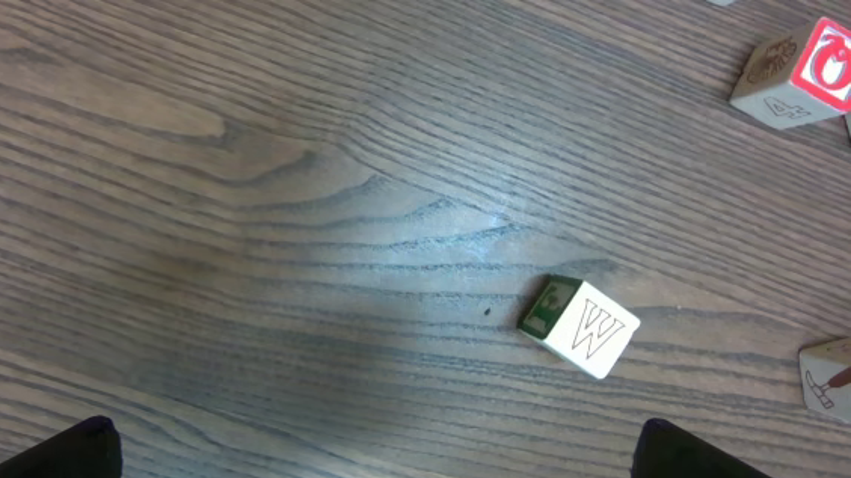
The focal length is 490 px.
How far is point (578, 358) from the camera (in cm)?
19.6
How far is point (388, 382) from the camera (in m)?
0.220
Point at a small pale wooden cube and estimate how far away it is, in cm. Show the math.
Position in the image: (581, 324)
Opposite edges: (540, 298), (622, 351)
Size in pixels = √((622 - 540)² + (351 - 298)²) = 98 px
Physical size ≈ 3.8 cm
Depth = focal length · physical size / size in pixels = 490 · 3.8 / 98 = 19.0 cm
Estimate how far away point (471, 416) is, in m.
0.225
